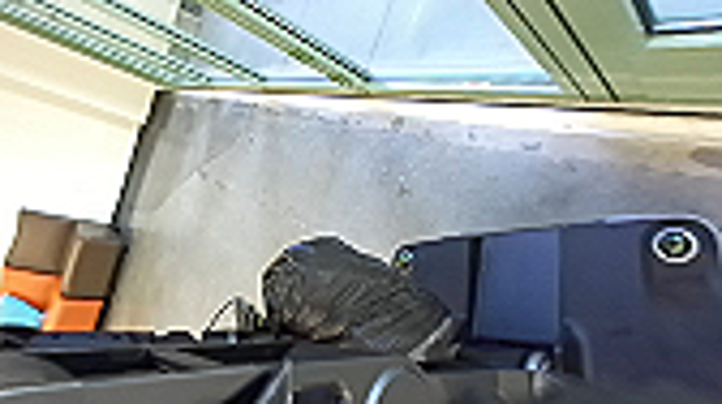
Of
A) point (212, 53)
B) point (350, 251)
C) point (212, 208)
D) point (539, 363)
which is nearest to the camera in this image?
point (539, 363)

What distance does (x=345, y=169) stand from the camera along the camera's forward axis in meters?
1.640

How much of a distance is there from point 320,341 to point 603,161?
80.7cm

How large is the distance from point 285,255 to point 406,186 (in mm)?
748

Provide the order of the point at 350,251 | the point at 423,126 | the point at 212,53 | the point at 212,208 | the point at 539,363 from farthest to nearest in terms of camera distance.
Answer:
the point at 212,208 → the point at 212,53 → the point at 423,126 → the point at 350,251 → the point at 539,363

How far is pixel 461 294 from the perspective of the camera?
2.838ft

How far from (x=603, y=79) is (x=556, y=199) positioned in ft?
1.002

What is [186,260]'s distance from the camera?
102.02 inches

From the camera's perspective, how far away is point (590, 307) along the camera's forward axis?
0.656m

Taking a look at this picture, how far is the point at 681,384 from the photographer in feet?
1.810

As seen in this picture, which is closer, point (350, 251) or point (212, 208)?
point (350, 251)

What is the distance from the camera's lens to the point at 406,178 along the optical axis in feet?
4.559

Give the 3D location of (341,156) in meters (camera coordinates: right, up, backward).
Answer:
(-0.078, 0.194, -1.686)

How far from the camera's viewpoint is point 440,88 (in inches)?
52.04

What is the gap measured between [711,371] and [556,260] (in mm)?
264

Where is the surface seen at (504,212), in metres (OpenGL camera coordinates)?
(0.411, -0.032, -1.097)

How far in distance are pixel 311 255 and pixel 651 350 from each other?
556 millimetres

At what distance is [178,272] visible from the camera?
2.633 meters

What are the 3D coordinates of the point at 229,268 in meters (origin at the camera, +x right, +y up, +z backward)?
(-0.717, -0.372, -2.145)

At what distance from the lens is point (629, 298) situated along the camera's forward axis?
61.9 centimetres

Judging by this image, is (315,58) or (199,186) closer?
(315,58)

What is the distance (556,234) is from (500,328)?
0.220 metres

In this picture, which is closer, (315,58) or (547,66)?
(547,66)
